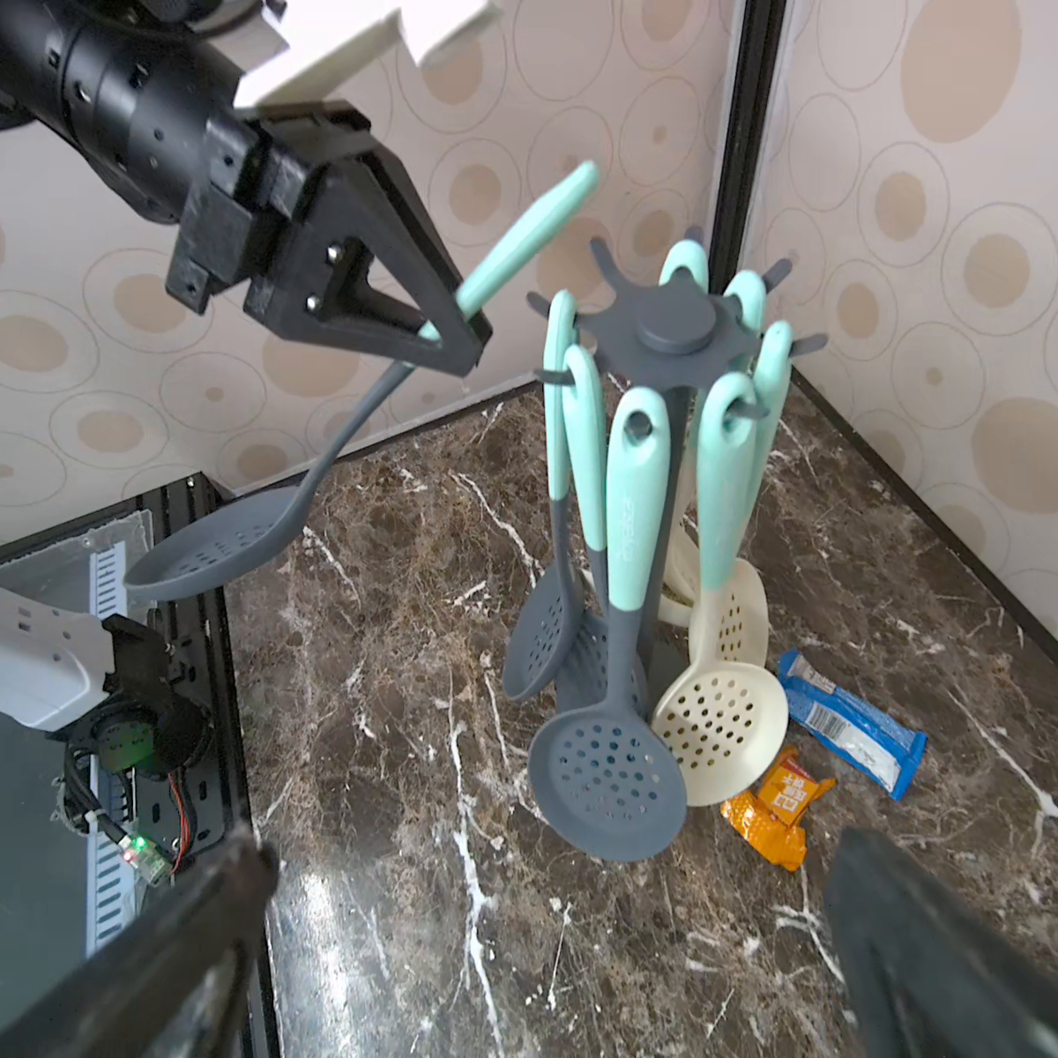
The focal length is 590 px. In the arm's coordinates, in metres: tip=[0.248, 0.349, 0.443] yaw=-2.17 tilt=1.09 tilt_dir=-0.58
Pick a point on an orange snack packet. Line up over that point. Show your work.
Orange snack packet: pixel (764, 813)
Spot straight below the gripper: (584, 958)
Gap right in the image ≈ 0.147 m
Gap up in the image ≈ 0.091 m
Image right, in the arm's axes = (cos(yaw), sin(yaw)) = (cos(-2.17), sin(-2.17)) = (-0.564, -0.826)
Image up, in the arm's axes = (-sin(yaw), cos(yaw)) = (0.826, -0.564)
Move = gap right * image right + gap up * image up = 0.147 * (-0.564, -0.826) + 0.091 * (0.826, -0.564) = (-0.008, -0.173) m
Target = tip + move = (0.248, 0.349) + (-0.008, -0.173) = (0.240, 0.176) m
Distance to move = sqrt((-0.008)^2 + (-0.173)^2) = 0.173 m
Lined up to begin with (within 0.02 m)? 0.173 >= 0.02, so no
